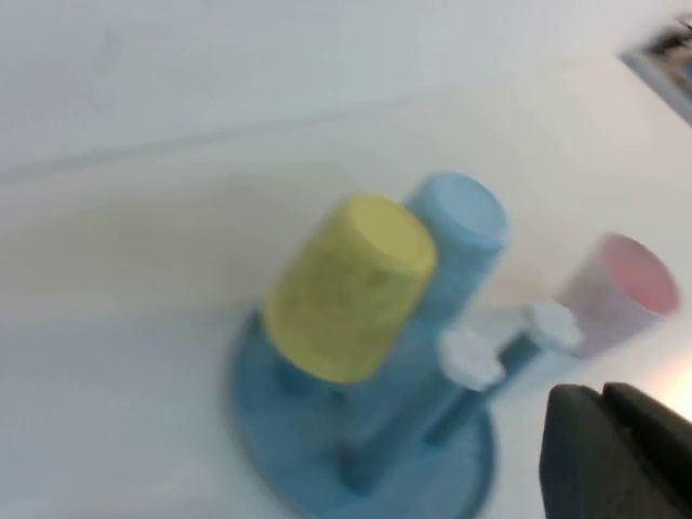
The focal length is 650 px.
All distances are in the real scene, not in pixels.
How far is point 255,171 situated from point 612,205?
1.394 ft

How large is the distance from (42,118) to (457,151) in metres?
0.410

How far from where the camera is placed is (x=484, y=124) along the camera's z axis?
74.5 centimetres

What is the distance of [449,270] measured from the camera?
38.7cm

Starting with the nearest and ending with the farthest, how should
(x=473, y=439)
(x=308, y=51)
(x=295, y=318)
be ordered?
(x=295, y=318) → (x=473, y=439) → (x=308, y=51)

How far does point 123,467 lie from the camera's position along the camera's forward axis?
362 millimetres

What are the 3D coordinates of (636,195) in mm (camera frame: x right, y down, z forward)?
(350, -87, 784)

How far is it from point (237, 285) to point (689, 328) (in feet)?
1.513

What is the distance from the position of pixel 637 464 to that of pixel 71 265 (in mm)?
406

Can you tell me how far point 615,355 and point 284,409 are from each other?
0.325 meters

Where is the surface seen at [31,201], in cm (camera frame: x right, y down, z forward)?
(-21.0, -4.5, 44.6)

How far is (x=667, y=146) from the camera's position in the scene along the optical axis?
91.5 cm

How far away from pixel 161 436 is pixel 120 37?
248 mm

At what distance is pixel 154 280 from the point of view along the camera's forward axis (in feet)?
1.455

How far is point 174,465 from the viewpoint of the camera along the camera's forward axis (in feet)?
1.225

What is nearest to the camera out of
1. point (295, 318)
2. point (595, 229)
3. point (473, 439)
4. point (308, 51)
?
point (295, 318)

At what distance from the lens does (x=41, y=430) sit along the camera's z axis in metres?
0.359

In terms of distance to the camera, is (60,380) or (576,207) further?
(576,207)

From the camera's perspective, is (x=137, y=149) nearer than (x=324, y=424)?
No

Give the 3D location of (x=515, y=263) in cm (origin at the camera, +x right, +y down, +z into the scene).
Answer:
(16.0, -0.5, 60.5)

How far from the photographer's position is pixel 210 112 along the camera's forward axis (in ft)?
1.716

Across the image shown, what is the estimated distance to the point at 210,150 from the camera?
543 mm
